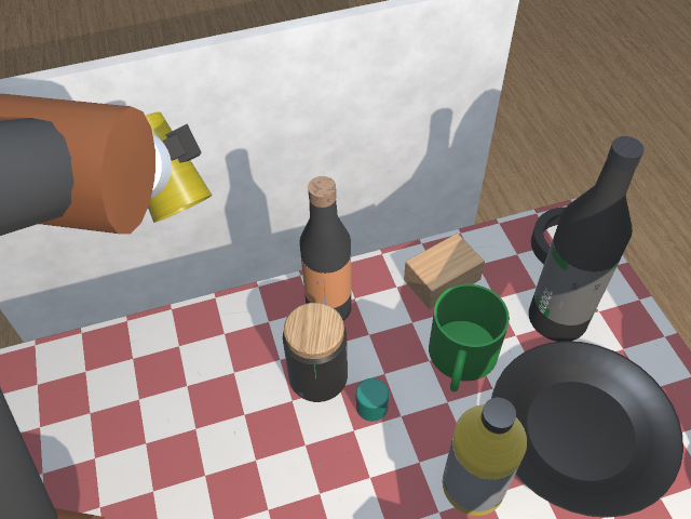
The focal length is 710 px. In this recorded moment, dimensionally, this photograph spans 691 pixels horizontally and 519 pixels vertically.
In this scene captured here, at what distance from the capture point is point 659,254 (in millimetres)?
2104

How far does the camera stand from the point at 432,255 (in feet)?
3.077

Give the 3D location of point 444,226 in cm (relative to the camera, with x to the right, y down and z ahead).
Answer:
(20.8, -6.9, 151.0)

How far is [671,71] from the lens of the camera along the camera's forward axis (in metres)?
2.603

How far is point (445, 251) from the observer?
3.090 feet

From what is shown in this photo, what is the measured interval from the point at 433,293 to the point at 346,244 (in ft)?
0.510

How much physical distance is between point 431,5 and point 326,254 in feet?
1.557

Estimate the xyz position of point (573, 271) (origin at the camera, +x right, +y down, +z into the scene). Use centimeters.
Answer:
(25.4, 1.4, 79.8)

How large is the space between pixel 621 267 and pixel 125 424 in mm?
675

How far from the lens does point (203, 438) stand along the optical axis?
2.741 ft

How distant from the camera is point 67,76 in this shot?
0.969 m

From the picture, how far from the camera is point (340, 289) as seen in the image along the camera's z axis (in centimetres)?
87.0

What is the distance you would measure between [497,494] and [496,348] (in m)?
0.171

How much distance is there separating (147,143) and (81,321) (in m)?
0.921

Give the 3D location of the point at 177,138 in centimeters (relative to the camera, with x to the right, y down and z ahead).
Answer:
(-16.6, -11.9, 70.5)

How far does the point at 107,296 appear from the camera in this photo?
1349mm

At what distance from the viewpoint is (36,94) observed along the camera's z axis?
97.5cm
